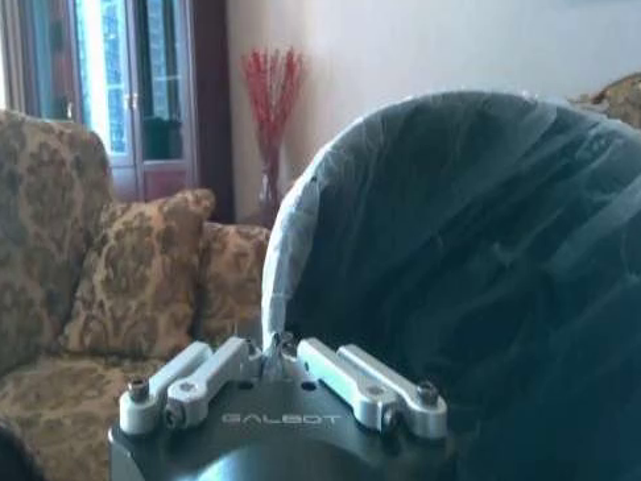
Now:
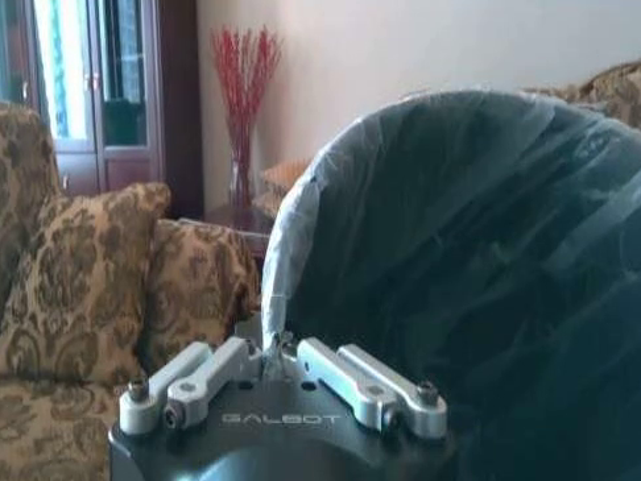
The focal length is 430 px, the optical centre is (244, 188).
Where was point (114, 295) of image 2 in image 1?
[170, 285]
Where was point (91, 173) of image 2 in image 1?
[131, 185]
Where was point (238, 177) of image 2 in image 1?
[267, 186]
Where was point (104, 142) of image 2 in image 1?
[143, 157]
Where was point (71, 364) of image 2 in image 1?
[135, 342]
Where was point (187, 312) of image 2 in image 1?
[232, 300]
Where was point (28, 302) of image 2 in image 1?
[96, 292]
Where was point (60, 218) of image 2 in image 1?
[120, 220]
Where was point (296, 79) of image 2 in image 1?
[320, 95]
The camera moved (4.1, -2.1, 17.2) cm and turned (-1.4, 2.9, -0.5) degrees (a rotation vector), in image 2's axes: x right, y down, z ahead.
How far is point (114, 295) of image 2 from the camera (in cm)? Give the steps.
In image 1: (170, 285)
Lens distortion: small, but non-square pixels can throw off triangulation
Depth by eye ≈ 102.5 cm
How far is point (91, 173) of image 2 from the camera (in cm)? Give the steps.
In image 1: (131, 185)
Lens distortion: small
With the camera's turn undone = (131, 185) rotated by (1.4, -2.9, 0.5) degrees = (107, 173)
Disparity in x = 107 - 91 = 16 px
Pixels from centre = 107 - 244 = -137 px
Depth = (focal length * move right - pixels from centre * move ahead) / disparity = (430 * 4.1 - (-137) * 17.2) / 16 = (1763 - (-2356.4)) / 16 = 4119.4 / 16 = 257.5 cm
